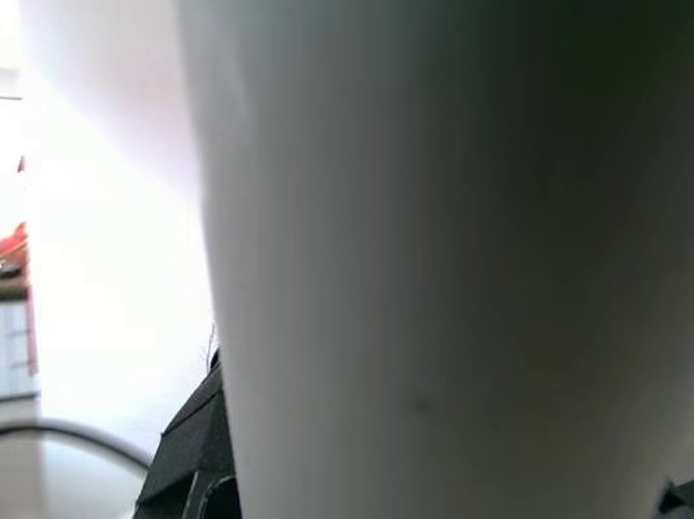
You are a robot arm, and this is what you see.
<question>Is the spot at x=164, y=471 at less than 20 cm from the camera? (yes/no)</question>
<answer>Yes</answer>
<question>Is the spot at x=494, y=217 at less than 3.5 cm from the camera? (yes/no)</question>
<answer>No</answer>
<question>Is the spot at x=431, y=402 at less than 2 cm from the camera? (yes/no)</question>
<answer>No</answer>
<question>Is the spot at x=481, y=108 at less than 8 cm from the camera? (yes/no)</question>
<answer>Yes</answer>
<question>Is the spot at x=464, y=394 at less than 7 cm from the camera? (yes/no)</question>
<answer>Yes</answer>
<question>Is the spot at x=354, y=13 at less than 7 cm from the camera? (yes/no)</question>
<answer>Yes</answer>
